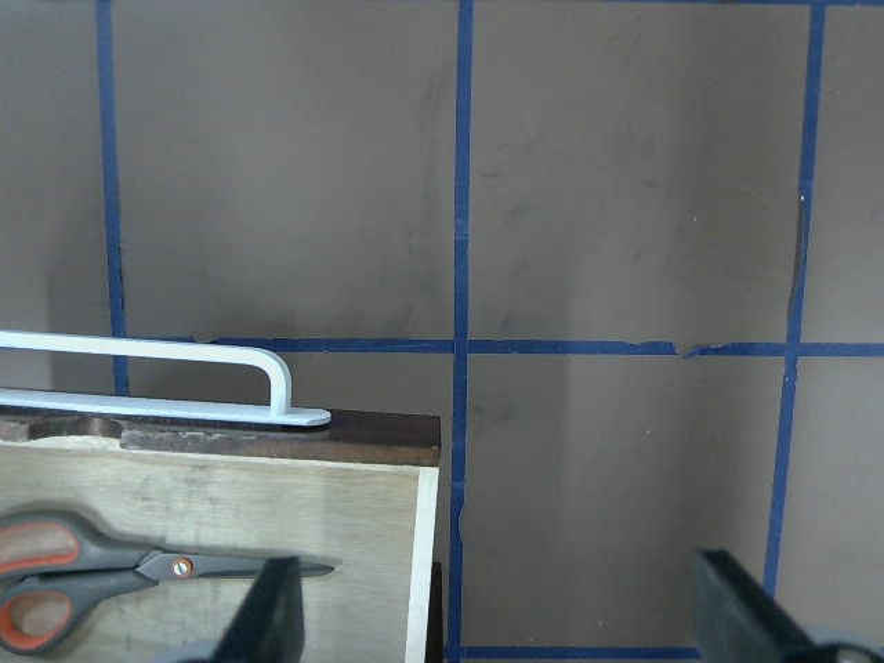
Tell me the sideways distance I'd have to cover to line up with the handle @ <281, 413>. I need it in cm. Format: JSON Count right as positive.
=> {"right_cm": -9.0}
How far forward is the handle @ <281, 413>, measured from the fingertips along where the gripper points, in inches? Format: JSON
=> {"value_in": 5.7}
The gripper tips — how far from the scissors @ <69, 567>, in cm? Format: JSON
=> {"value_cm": 28.7}
